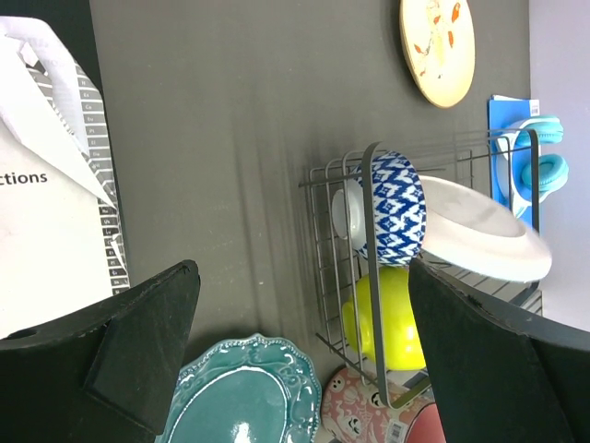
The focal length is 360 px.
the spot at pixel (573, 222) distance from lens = 83 cm
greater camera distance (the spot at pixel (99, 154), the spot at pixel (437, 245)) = the spot at pixel (437, 245)
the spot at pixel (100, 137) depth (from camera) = 24 cm
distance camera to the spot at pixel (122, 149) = 28 cm
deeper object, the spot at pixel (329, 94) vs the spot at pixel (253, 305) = the spot at pixel (329, 94)
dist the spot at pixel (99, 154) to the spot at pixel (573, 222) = 97 cm
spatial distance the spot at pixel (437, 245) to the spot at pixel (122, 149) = 28 cm
